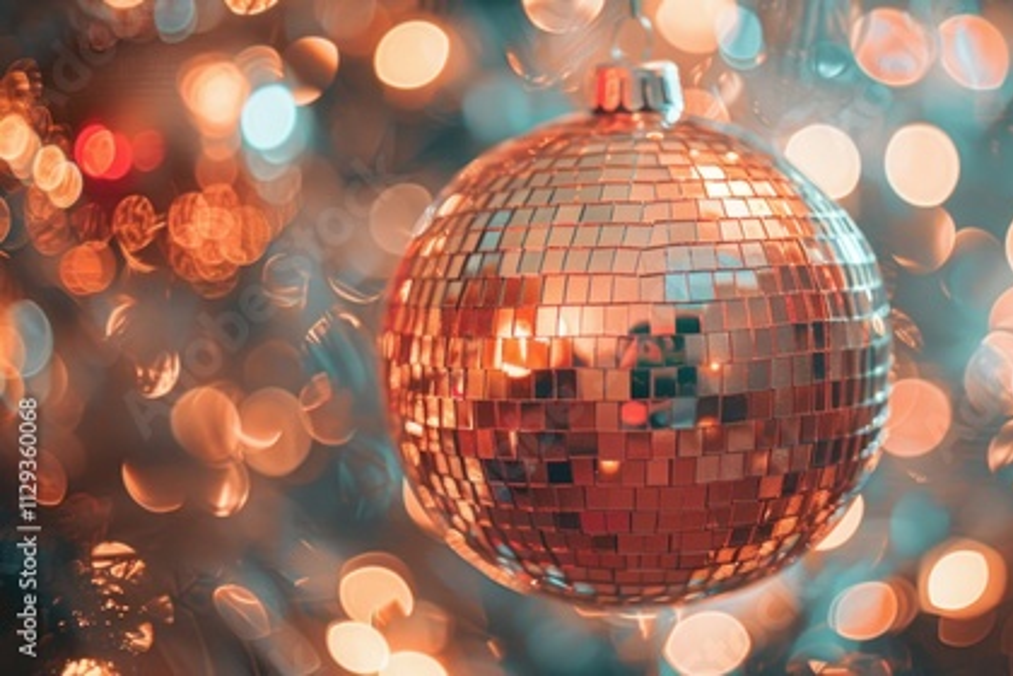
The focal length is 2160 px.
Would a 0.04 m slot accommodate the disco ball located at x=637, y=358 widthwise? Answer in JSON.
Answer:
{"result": false}
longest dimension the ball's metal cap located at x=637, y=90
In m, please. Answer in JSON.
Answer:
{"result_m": 0.014}
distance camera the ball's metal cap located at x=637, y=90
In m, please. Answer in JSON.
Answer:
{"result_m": 0.355}
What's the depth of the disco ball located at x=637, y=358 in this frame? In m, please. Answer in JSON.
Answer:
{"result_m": 0.329}
